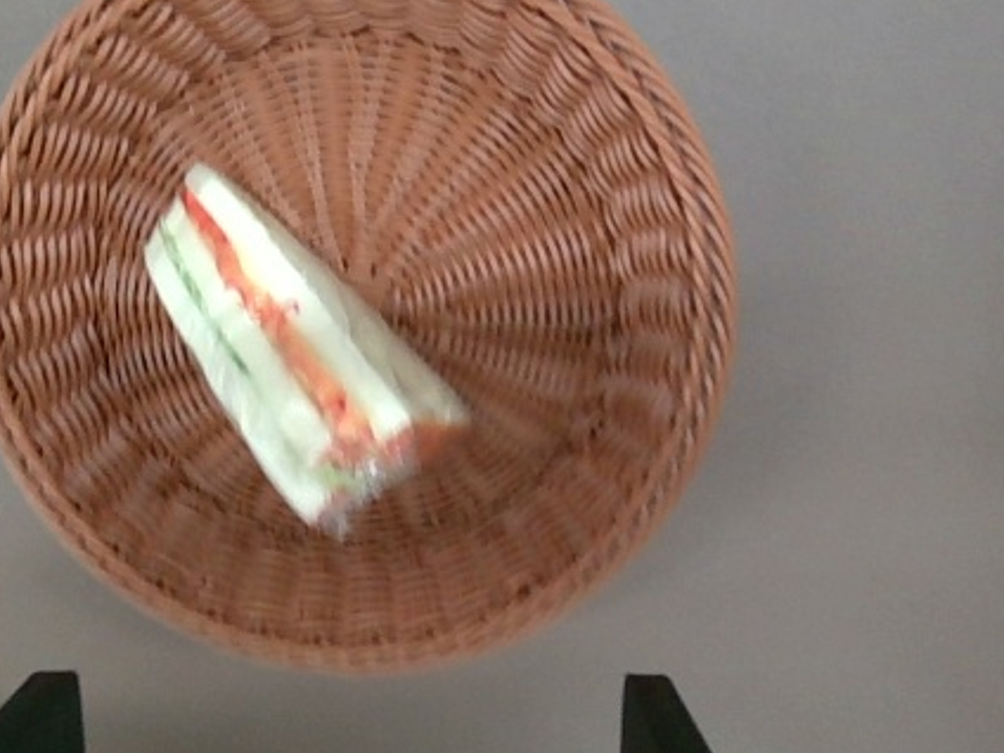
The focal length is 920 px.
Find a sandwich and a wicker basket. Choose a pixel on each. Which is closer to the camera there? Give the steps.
Sandwich: pixel (335, 403), depth ≈ 28.8 cm
Wicker basket: pixel (451, 119), depth ≈ 36.6 cm
Depths: 28.8 < 36.6
Answer: sandwich
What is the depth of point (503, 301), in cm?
38.5
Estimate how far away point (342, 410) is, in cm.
28.6
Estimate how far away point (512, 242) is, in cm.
37.8
